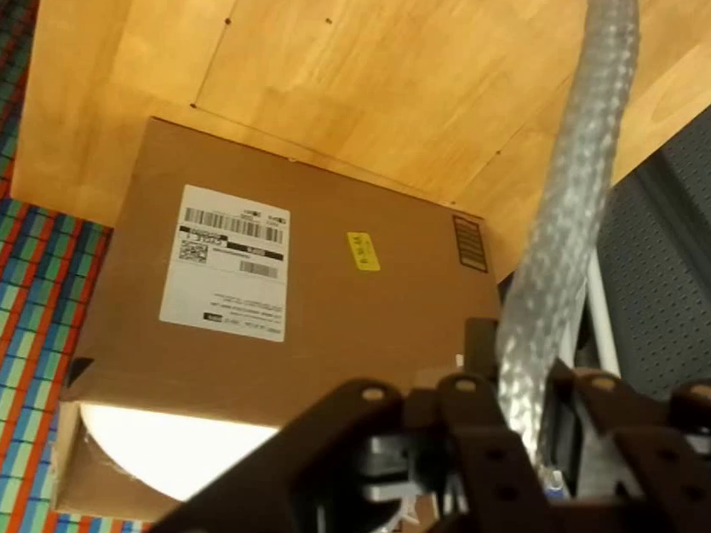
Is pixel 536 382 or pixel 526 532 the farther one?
pixel 536 382

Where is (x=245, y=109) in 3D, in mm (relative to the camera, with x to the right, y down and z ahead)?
(-109, -157, 633)

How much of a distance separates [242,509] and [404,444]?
3.8cm

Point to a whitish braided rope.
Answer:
(584,151)

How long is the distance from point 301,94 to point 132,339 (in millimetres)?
289

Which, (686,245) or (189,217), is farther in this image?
(686,245)

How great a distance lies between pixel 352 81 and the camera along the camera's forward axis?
0.61m

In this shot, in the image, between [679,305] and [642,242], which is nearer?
[679,305]

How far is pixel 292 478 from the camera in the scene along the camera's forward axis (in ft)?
0.32

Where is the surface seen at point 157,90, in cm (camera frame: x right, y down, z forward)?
(-19.1, -17.0, 61.6)

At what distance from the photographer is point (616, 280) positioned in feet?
4.52

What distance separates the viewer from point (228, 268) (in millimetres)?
556

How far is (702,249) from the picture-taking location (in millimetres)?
1164

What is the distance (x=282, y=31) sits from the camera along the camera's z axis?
1.858 ft

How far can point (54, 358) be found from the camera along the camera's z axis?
0.88 meters

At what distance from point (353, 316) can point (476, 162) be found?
0.776 ft

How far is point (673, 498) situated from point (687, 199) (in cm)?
136.0

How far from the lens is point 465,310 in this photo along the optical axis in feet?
2.14
